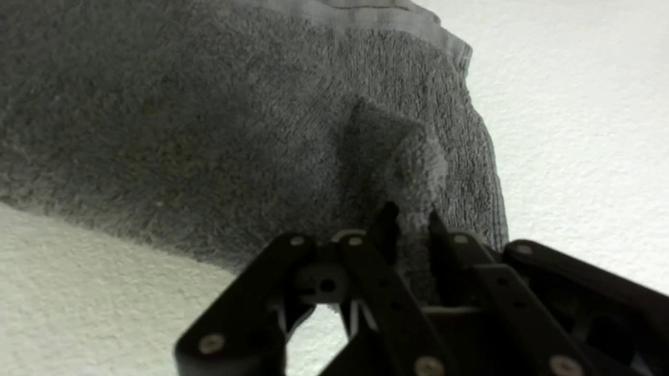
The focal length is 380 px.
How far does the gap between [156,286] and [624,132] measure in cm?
42.6

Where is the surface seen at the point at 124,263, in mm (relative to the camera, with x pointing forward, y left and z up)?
(212, 117, -42)

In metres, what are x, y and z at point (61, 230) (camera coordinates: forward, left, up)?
(0.211, 0.151, -0.023)

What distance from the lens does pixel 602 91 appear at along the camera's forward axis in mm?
392

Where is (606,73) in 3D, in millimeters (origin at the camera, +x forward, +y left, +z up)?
(406, -285, 122)

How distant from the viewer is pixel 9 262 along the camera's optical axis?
19.9cm

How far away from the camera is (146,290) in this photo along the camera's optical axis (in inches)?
8.21

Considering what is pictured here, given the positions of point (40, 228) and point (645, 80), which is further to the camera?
point (645, 80)

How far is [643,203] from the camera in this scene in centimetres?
34.1

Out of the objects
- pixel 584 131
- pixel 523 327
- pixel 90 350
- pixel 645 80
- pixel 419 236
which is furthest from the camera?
pixel 645 80

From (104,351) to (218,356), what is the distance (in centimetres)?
15.3

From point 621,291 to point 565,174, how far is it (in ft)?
0.862

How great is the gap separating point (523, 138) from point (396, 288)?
28.9 cm

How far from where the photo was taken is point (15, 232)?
0.205 m

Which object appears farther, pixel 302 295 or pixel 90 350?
pixel 90 350

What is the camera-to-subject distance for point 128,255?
0.703 ft

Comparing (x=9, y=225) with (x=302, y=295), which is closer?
(x=302, y=295)

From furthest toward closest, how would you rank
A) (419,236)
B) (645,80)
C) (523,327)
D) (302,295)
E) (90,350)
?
(645,80), (90,350), (419,236), (302,295), (523,327)

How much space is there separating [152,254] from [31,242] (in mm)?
61

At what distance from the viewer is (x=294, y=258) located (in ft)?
0.375

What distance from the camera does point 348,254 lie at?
11.5 cm

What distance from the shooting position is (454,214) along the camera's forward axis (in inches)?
6.84
